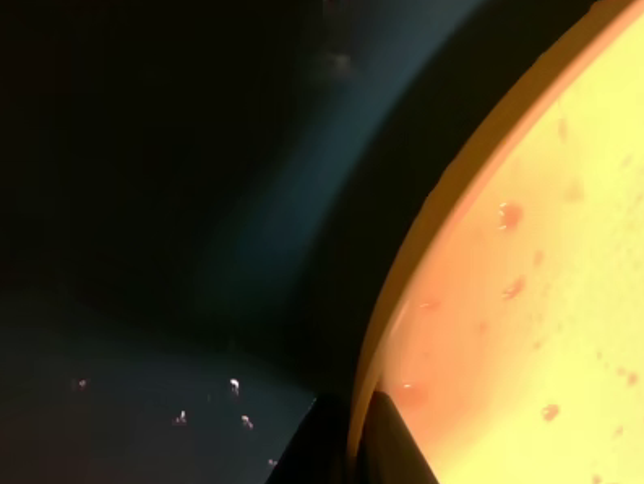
pixel (x=540, y=163) to the spotted plate at (x=643, y=262) straight line:
3.5 centimetres
camera-to-spotted plate at (x=643, y=262) distance:
9.9 centimetres
pixel (x=167, y=257) distance from viewpoint:
8.6 centimetres
nearer item, pixel (x=550, y=434) vs pixel (x=540, y=163):
pixel (x=540, y=163)
measured distance pixel (x=55, y=108) to pixel (x=167, y=257):
2.7 centimetres
depth reading for pixel (x=240, y=127):
7.8 centimetres
3D distance between pixel (x=240, y=127) and pixel (x=356, y=93):
1.8 centimetres
pixel (x=55, y=108) depth estimate:
7.3 centimetres
